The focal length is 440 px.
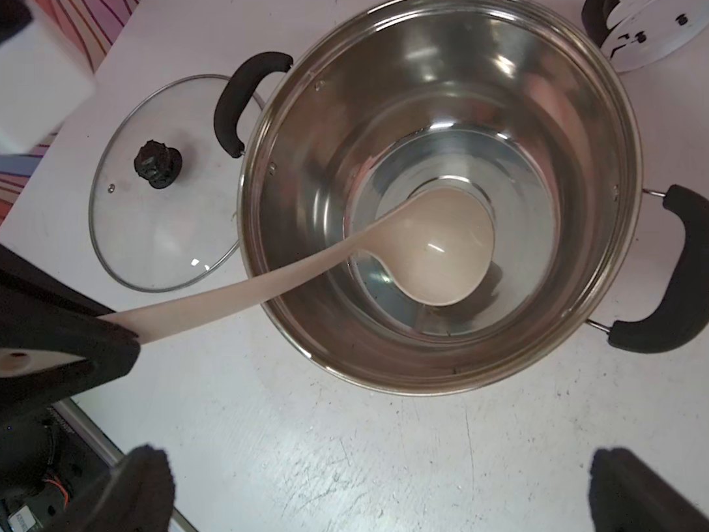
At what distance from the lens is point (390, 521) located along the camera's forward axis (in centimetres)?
35.4

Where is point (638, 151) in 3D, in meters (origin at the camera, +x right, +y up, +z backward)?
(0.160, 0.060, -0.228)

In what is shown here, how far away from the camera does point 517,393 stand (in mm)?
336

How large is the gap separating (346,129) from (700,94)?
11.68 inches

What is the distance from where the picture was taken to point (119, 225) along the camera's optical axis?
53.0 centimetres

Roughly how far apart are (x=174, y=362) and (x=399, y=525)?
0.26m

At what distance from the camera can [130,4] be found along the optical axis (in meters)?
0.65

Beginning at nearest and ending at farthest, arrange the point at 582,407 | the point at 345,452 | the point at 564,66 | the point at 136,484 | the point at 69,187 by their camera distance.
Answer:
the point at 136,484 → the point at 564,66 → the point at 582,407 → the point at 345,452 → the point at 69,187

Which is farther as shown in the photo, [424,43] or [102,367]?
[424,43]

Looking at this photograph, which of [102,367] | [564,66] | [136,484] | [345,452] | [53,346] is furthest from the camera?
[345,452]

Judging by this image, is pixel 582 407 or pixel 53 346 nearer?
pixel 53 346

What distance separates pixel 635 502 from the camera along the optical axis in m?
0.08

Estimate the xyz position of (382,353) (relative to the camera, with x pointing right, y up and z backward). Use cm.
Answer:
(2.0, -5.5, -31.0)

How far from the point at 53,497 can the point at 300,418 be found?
0.876ft

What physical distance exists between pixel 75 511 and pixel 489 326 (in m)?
0.32

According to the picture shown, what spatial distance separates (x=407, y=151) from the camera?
16.18 inches

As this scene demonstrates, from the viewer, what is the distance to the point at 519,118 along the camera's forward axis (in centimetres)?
34.4

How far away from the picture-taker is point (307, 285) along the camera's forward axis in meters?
0.34

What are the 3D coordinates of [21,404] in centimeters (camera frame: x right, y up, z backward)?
(-11.7, -4.5, -17.0)

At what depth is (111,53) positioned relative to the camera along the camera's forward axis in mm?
613

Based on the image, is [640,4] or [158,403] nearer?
[640,4]

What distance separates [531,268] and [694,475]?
165mm

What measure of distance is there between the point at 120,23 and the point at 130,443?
1.805ft
